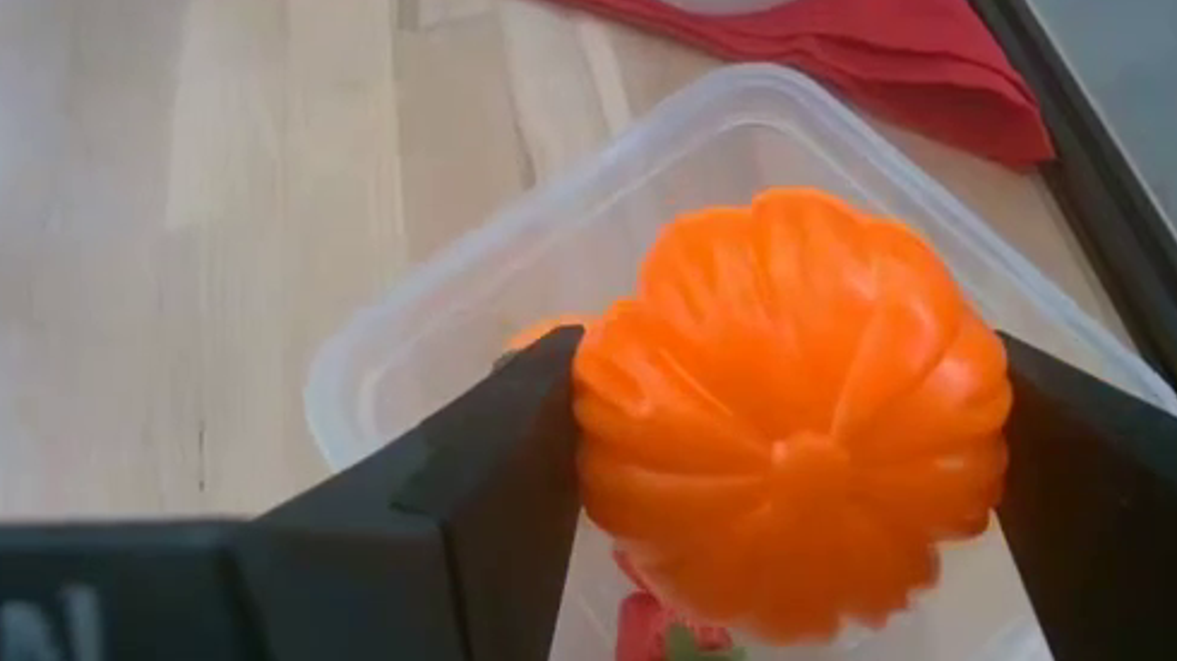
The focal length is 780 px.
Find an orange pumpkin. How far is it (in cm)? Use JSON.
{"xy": [793, 385], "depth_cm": 7.8}
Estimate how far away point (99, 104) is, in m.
0.333
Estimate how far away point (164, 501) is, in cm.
25.3
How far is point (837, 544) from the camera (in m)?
0.080
